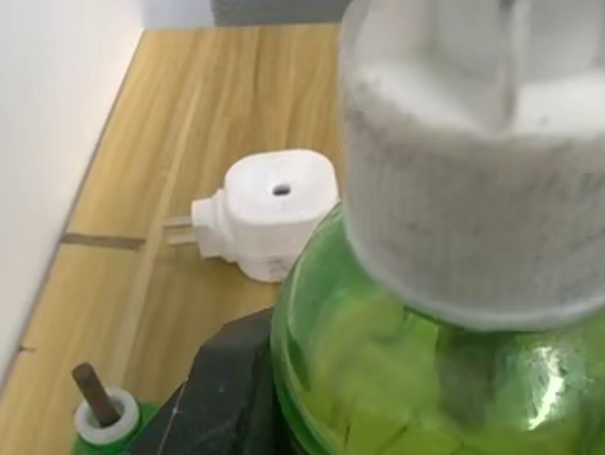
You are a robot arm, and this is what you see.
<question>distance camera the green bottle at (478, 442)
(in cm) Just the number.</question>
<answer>6.1</answer>
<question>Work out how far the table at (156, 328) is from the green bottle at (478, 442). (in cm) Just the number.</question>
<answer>32.2</answer>
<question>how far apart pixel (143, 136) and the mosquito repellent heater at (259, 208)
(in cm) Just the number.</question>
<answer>15.4</answer>
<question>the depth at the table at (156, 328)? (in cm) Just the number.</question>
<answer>37.0</answer>
